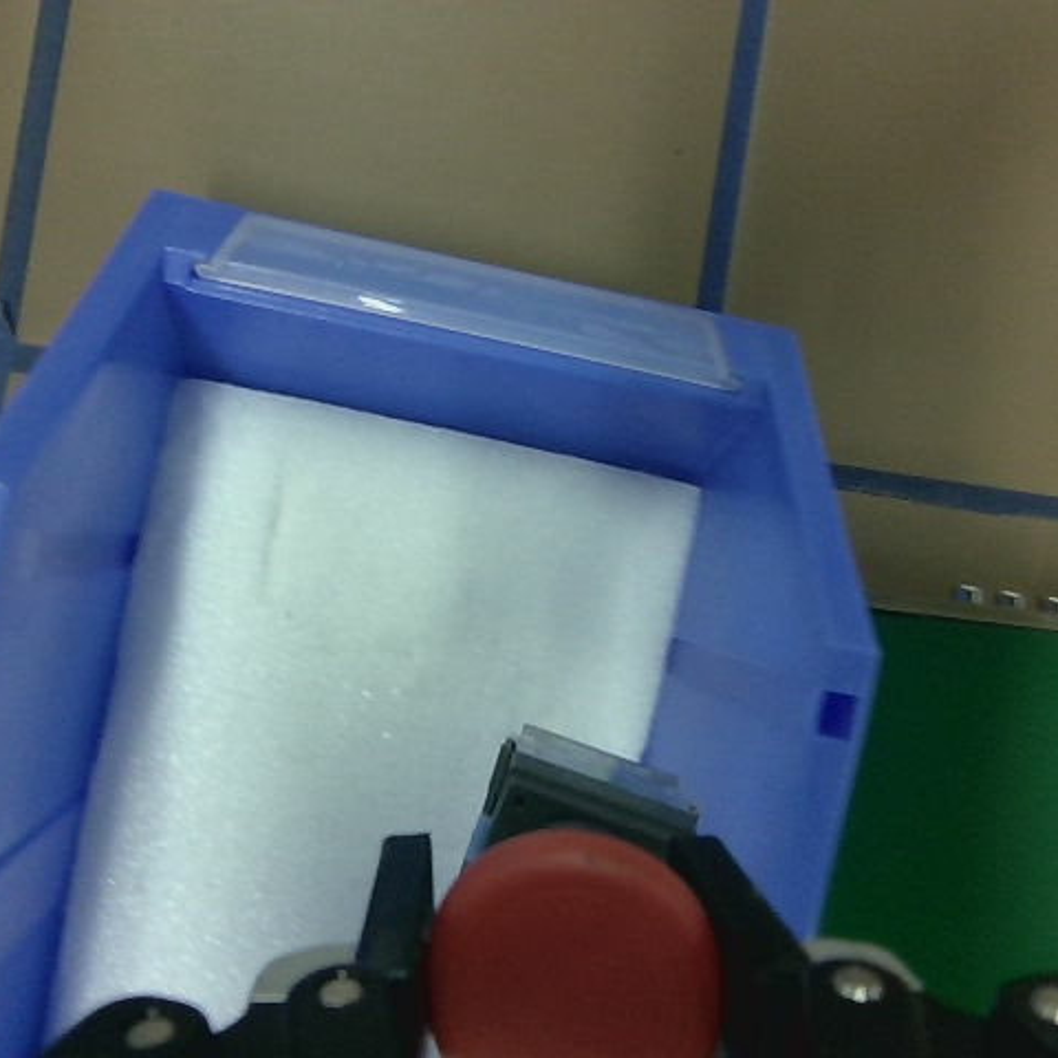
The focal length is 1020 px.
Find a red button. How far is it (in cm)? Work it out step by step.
Location: (571, 946)
Edge pixels: (433, 943), (715, 943)
Size in the image = 715 - 433 = 282 px
True size ≈ 3.6 cm
Distance from the camera = focal length · true size / size in the image = 1020 · 3.6 / 282 = 13.0 cm
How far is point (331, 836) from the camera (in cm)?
31.8
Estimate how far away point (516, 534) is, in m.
0.329
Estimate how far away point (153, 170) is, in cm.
34.4
